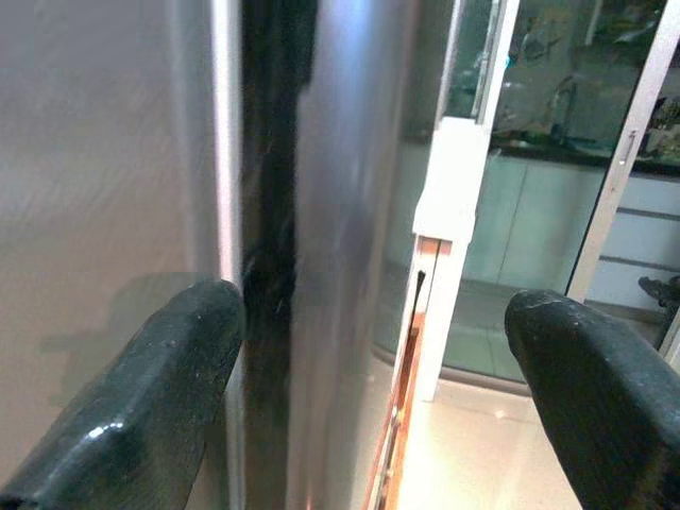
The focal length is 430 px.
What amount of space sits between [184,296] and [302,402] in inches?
2.21

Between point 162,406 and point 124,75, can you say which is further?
point 124,75

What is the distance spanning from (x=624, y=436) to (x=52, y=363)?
119 millimetres

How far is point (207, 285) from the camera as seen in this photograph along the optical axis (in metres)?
0.087

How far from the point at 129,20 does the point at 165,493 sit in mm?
82

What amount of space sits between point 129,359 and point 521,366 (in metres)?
0.081

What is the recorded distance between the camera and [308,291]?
0.110 metres

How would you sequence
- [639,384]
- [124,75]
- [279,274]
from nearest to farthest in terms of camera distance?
[639,384] < [124,75] < [279,274]

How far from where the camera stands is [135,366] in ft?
0.209

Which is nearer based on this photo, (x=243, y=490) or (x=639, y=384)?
(x=639, y=384)

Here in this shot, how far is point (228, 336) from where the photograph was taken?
8.7cm

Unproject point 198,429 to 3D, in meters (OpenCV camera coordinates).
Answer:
(-0.025, 0.030, 0.075)

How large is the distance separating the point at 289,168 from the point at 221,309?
34 mm

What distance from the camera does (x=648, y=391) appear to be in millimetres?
61

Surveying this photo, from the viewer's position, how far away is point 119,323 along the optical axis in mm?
98

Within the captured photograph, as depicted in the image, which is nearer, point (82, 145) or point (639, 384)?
point (639, 384)

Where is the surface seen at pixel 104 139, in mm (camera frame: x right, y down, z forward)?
(-49, -24, 87)

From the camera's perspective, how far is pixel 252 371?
111mm

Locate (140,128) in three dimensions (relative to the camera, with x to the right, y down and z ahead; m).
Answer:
(-0.041, -0.026, 0.087)

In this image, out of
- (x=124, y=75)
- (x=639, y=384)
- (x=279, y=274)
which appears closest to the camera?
(x=639, y=384)

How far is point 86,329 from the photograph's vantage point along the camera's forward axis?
0.324 feet

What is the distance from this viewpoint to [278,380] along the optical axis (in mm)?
115
